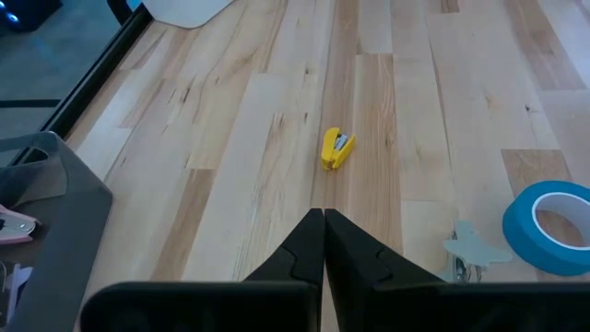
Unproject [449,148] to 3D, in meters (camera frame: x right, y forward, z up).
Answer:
(0.141, 0.275, 0.019)

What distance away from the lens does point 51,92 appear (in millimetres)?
2013

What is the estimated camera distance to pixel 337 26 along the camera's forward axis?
1.366 ft

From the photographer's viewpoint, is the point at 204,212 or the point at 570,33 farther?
the point at 570,33

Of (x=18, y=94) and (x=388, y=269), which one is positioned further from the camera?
(x=18, y=94)

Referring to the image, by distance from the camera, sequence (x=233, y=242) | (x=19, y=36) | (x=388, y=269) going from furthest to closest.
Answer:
(x=19, y=36) → (x=233, y=242) → (x=388, y=269)

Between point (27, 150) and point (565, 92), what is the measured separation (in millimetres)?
513

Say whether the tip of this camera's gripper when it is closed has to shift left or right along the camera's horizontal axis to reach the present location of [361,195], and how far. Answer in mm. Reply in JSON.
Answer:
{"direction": "right", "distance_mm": 47}

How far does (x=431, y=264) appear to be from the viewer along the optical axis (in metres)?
0.221

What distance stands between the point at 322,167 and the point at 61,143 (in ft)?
0.748

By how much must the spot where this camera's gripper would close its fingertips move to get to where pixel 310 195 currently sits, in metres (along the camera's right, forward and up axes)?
(0.002, 0.162, -0.005)

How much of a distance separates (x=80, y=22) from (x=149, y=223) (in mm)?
3177

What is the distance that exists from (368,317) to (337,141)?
230mm

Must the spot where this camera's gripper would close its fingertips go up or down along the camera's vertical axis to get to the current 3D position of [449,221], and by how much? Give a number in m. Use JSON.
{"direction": "down", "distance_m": 0.023}

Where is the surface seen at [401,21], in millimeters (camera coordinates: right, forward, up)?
(140, 399, 198)

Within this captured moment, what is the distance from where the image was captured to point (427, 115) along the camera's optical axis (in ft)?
0.986

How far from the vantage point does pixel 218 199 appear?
0.285 m

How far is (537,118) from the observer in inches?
10.91

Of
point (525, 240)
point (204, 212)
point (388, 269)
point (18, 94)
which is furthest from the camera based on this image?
point (18, 94)

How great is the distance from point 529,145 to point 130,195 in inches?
15.09

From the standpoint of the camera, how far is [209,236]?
0.264m

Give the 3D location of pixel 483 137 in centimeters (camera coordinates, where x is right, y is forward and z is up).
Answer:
(17.3, 27.5, 2.9)

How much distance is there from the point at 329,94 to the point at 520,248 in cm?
22.8

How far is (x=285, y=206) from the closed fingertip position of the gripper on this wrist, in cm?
16.1

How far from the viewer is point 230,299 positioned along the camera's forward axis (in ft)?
0.116

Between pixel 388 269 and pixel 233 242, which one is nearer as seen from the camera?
pixel 388 269

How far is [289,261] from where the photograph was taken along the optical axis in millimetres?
66
